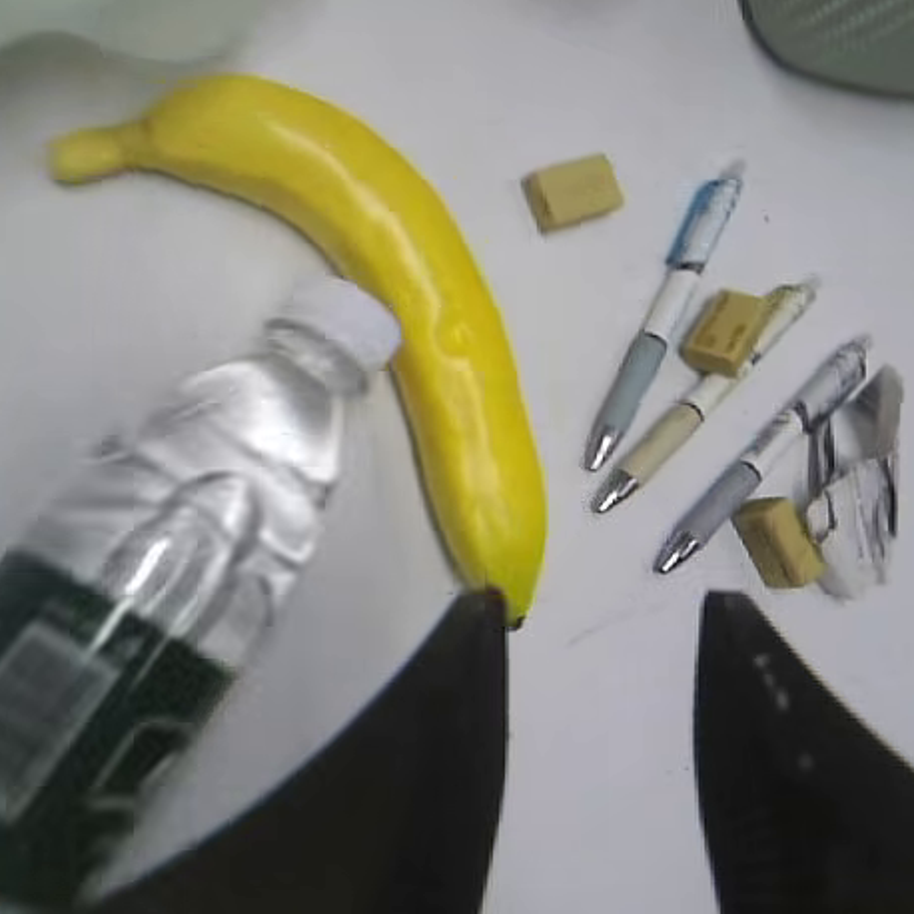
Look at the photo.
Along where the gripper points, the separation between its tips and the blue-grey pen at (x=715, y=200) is 30.5 cm.
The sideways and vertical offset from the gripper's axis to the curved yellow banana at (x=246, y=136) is 9.9 cm left and 4.4 cm up.
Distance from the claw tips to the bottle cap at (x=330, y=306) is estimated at 18.6 cm.
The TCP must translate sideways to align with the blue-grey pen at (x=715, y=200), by 5.0 cm right.
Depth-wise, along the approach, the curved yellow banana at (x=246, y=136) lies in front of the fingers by 18.9 cm.
